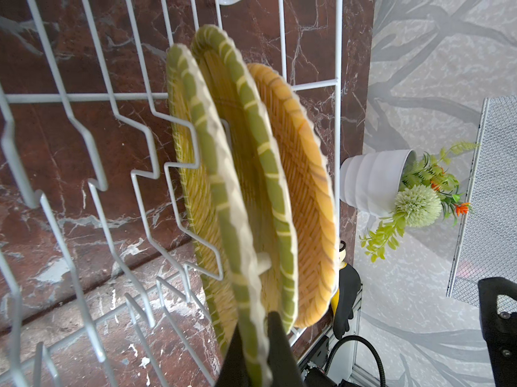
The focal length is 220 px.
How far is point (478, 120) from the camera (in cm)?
44.8
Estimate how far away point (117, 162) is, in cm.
18.1
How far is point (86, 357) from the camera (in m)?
0.186
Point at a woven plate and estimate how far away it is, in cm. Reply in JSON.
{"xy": [304, 162], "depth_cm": 10.2}
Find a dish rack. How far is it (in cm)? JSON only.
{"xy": [4, 99], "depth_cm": 13.4}
